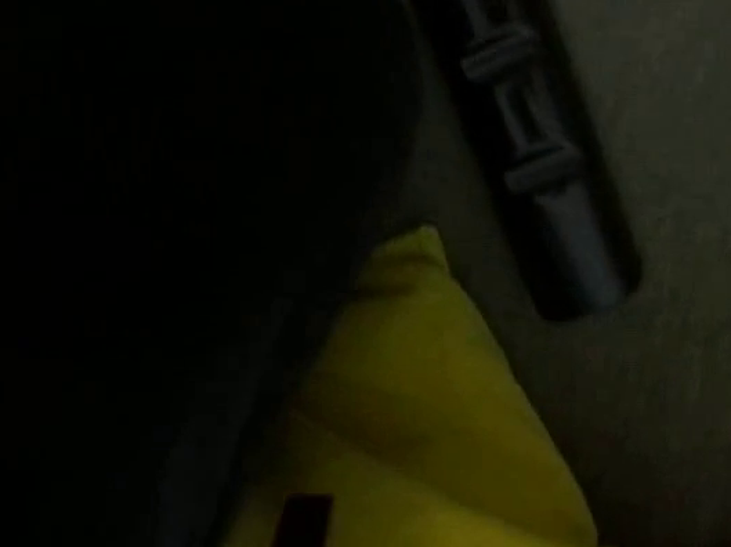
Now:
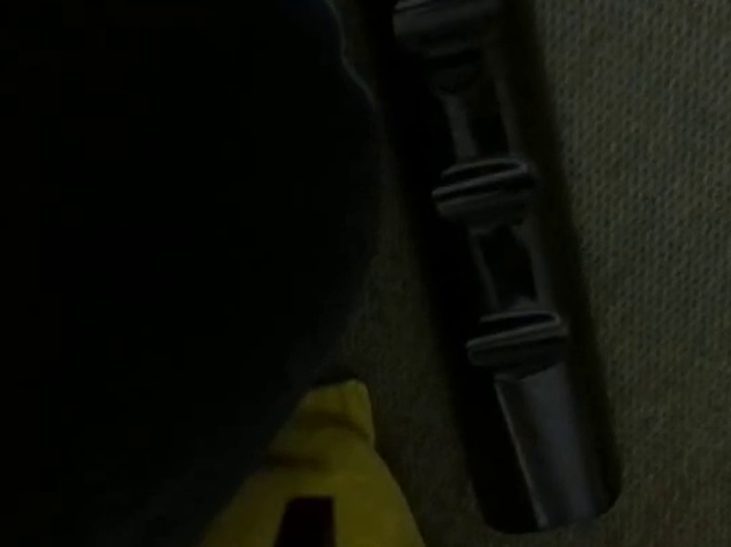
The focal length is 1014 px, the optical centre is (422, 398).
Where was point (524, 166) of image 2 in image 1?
[527, 32]
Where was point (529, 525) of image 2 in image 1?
[576, 318]
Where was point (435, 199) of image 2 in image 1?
[464, 69]
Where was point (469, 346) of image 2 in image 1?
[506, 177]
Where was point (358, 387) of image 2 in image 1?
[429, 230]
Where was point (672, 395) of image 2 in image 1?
[674, 197]
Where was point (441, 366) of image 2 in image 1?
[490, 203]
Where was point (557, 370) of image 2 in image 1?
[578, 188]
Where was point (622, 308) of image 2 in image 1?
[623, 134]
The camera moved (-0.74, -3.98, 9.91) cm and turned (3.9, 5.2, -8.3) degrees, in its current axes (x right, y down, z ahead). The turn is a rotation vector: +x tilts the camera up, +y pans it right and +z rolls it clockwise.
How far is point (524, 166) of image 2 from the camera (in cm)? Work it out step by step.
Same point in image 1: (527, 32)
Lens distortion: small
Corrected for the turn = (527, 32) rotated by (-3.9, -5.2, 8.3) degrees = (479, 122)
Disparity in x = 479 - 524 = -45 px
Pixels from centre = 479 - 422 = 57 px
Depth = (focal length × move right - pixels from centre × move ahead) / disparity = (1014 × (-0.74) - 57 × 9.91) / (-45) = (-750.36 - 564.87) / (-45) = -1315.23 / (-45) = 29.2 cm
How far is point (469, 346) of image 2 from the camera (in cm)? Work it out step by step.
Same point in image 1: (506, 177)
Lens distortion: small
Corrected for the turn = (506, 177) rotated by (-3.9, -5.2, 8.3) degrees = (439, 257)
Disparity in y = 257 - 346 = -89 px
Pixels from centre = 257 - 398 = -141 px
Depth = (focal length × move down - pixels from centre × move ahead) / disparity = (1014 × (-3.98) - (-141) × 9.91) / (-89) = (-4035.72 - (-1397.31)) / (-89) = -2638.41 / (-89) = 29.6 cm
